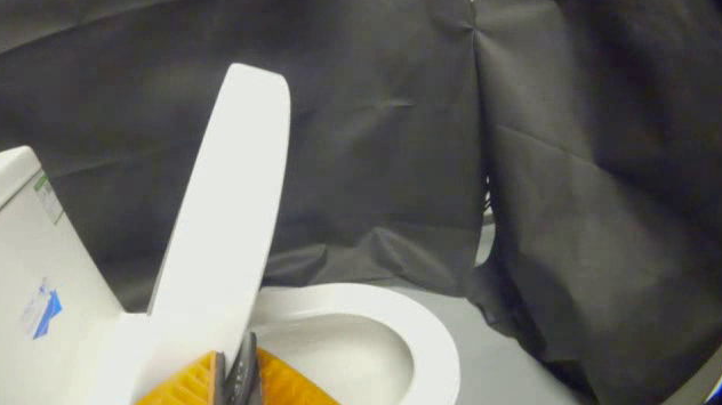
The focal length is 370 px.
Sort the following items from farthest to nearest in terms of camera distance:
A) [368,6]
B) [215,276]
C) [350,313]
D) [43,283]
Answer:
1. [368,6]
2. [350,313]
3. [43,283]
4. [215,276]

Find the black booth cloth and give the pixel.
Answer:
[591,193]

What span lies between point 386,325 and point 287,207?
2.107 ft

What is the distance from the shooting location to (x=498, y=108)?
89.8 centimetres

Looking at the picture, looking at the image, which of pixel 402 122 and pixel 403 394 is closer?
pixel 403 394

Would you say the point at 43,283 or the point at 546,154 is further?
the point at 546,154

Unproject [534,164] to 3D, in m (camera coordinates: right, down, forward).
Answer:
(0.438, -0.102, 0.826)

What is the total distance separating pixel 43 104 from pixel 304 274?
3.161ft

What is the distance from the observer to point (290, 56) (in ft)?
2.749

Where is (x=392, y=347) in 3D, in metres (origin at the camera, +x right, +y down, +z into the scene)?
(0.058, 0.228, 0.482)

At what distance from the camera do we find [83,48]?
58.5 centimetres

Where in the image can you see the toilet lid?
(225, 216)

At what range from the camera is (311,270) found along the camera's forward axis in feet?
3.857

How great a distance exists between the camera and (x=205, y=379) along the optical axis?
107 mm

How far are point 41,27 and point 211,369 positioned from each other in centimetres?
91.0

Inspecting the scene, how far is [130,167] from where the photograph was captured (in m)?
0.811

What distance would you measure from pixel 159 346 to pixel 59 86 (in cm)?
86.1

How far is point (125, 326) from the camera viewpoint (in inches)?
17.80

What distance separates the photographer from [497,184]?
40.67 inches
